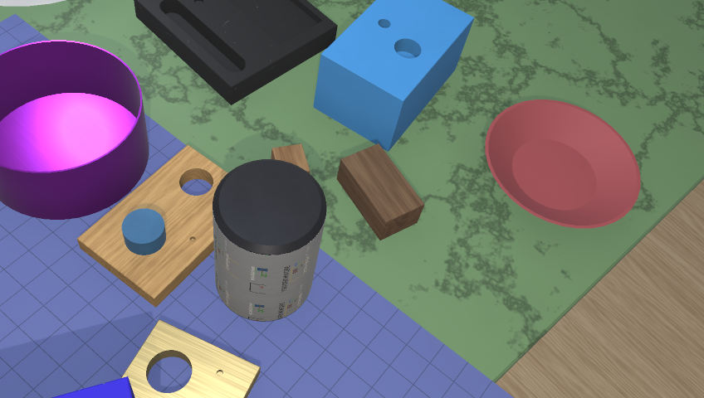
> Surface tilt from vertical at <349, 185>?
0°
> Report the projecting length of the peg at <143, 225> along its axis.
0.017 metres
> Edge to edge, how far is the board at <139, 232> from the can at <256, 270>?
0.009 metres
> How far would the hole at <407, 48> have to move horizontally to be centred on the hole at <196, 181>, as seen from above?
0.207 metres
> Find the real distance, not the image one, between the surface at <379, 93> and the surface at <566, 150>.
0.196 metres
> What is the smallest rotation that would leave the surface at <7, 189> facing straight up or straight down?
90°
